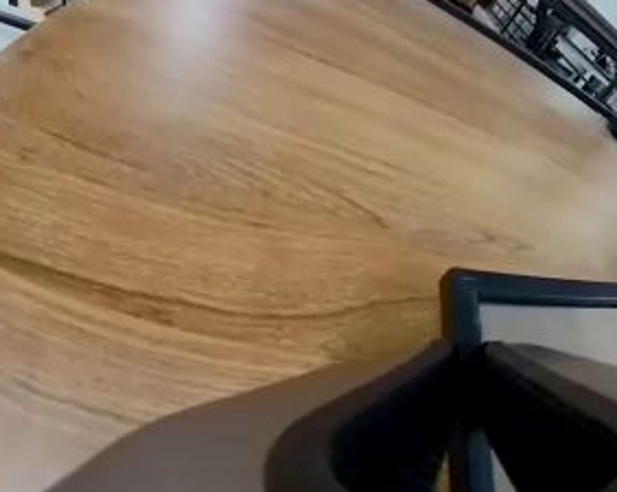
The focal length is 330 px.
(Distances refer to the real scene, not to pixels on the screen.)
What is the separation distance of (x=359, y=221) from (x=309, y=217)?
0.103 ft

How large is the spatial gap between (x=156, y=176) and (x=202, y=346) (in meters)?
0.091

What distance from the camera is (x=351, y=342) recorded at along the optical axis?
166 millimetres

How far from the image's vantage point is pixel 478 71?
1.412ft

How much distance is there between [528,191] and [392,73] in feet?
0.654

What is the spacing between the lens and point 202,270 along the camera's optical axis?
0.168 metres

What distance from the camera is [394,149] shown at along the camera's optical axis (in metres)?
0.254

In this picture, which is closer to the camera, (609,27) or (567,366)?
(567,366)

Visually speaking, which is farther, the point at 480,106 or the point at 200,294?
the point at 480,106

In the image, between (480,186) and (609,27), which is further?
(609,27)

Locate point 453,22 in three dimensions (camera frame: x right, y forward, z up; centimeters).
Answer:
(27.0, 55.2, 47.4)

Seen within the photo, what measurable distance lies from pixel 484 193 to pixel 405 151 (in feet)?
0.269

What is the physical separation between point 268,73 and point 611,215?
46.4cm

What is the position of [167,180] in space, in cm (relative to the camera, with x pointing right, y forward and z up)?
(-7.6, 18.6, 3.2)

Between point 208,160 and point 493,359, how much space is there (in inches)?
7.00

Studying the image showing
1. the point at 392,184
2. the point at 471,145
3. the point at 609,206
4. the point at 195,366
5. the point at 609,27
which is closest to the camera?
the point at 195,366

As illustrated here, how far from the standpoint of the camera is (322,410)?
0.251 ft

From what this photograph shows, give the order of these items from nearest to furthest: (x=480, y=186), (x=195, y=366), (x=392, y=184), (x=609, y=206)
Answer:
(x=195, y=366), (x=392, y=184), (x=480, y=186), (x=609, y=206)

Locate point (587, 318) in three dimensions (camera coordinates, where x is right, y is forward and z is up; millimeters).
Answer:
(107, 102, -36)

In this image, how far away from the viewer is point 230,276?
17.0cm

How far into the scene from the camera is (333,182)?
0.218 m

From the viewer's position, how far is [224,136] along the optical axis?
0.696ft

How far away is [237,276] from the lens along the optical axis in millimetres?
170
